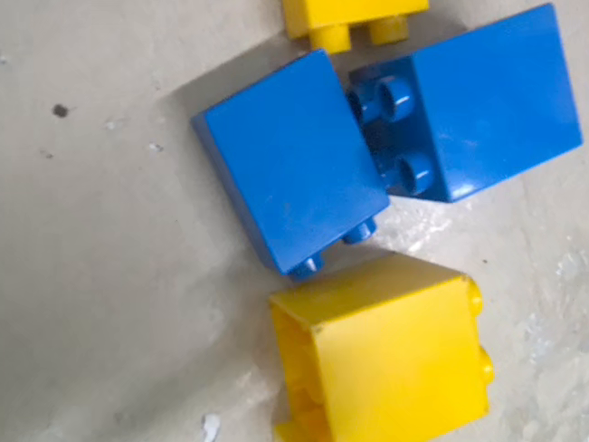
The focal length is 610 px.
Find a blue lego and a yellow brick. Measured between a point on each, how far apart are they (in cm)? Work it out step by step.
Blue lego: pixel (464, 113), depth: about 13.1 cm
Yellow brick: pixel (386, 366), depth: about 13.0 cm
Gap across the image: about 5.3 cm
Depth gap = 13.1 - 13.0 = 0.1 cm
Distance = sqrt(gap across the image^2 + depth gap^2) = sqrt(5.3^2 + 0.1^2) = 5.3 cm
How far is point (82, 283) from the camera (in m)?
0.140
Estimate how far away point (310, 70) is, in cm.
13.6
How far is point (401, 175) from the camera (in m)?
0.138
